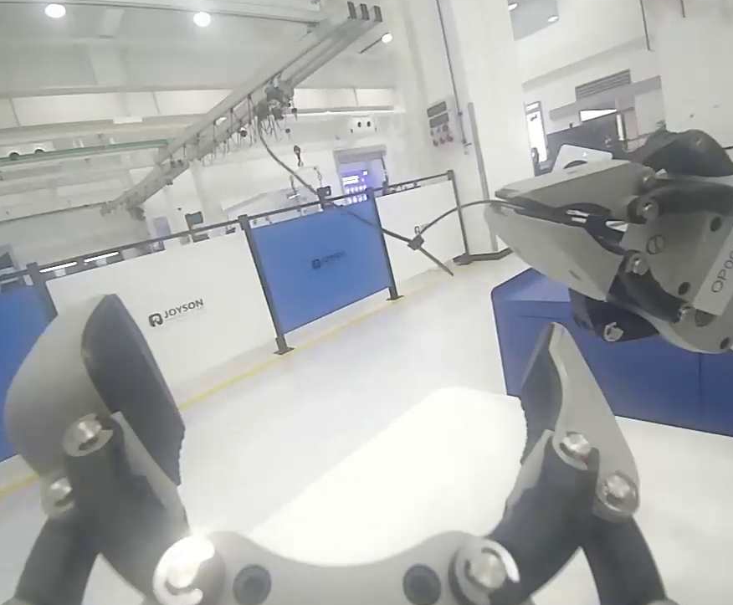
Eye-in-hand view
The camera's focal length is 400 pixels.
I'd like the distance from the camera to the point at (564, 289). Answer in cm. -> roughly 72.2 cm
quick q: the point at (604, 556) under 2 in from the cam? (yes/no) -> no
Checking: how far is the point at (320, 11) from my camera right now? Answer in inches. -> roughly 177.0 in
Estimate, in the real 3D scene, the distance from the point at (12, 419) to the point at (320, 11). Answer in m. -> roughly 5.567 m
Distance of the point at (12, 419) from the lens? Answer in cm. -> roughly 7.5 cm
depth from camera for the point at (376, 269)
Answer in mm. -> roughly 3997 mm
